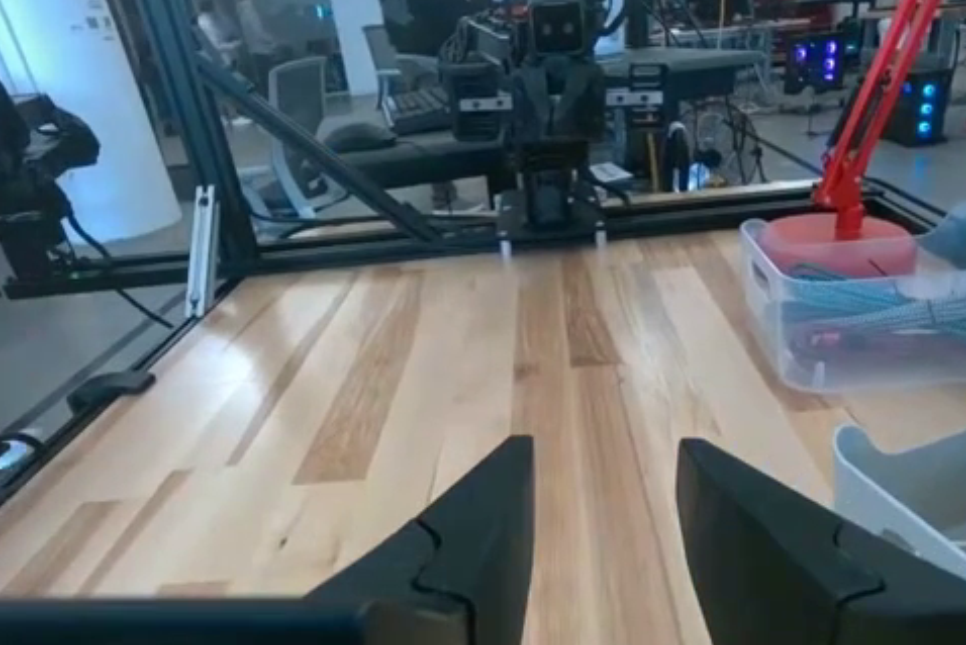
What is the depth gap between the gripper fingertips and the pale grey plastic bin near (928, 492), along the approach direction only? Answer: About 15.3 cm.
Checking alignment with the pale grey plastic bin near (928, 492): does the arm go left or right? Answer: Right.
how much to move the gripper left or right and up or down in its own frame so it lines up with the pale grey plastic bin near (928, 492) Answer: 15.9 cm to the right, then 10.4 cm down.
